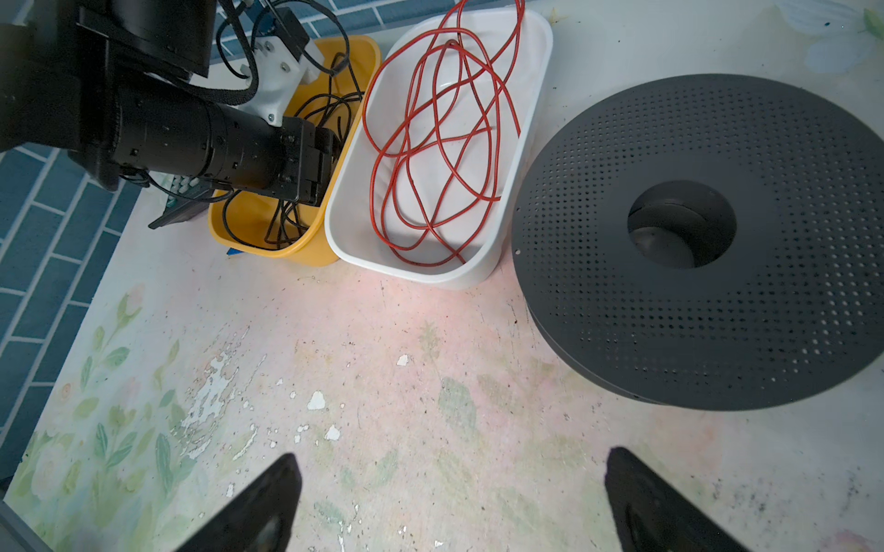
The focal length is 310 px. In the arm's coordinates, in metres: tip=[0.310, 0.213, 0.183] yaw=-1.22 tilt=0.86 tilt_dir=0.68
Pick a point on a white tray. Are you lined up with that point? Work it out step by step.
White tray: at (354, 242)
Where the gripper would land if it went straight down: (521, 427)
Error right in the picture ≈ -0.139 m
Error up in the picture ≈ 0.153 m
Picture right, in the arm's axes = (cos(yaw), sin(yaw)) = (cos(-1.22), sin(-1.22)) = (0.344, -0.939)
Picture up, in the arm's axes = (-sin(yaw), cos(yaw)) = (0.939, 0.344)
Move = error right × picture right + error up × picture up = -0.139 × (0.344, -0.939) + 0.153 × (0.939, 0.344) = (0.096, 0.183) m
Goal = tip + move = (0.310, 0.213) + (0.096, 0.183) = (0.406, 0.396) m
Distance to move = √(0.096² + 0.183²) = 0.207 m
Lined up (within 0.02 m)? 0.207 ≥ 0.02, so no
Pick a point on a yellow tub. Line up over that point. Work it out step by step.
Yellow tub: at (250, 211)
Where the gripper would land if it went straight down: (521, 427)
Error right in the picture ≈ -0.303 m
Error up in the picture ≈ 0.224 m
Picture right, in the arm's axes = (cos(yaw), sin(yaw)) = (cos(-1.22), sin(-1.22)) = (0.344, -0.939)
Picture up, in the arm's axes = (-sin(yaw), cos(yaw)) = (0.939, 0.344)
Move = error right × picture right + error up × picture up = -0.303 × (0.344, -0.939) + 0.224 × (0.939, 0.344) = (0.106, 0.362) m
Goal = tip + move = (0.310, 0.213) + (0.106, 0.362) = (0.416, 0.575) m
Distance to move = √(0.106² + 0.362²) = 0.377 m
Already lined up (within 0.02 m)? 0.377 ≥ 0.02, so no
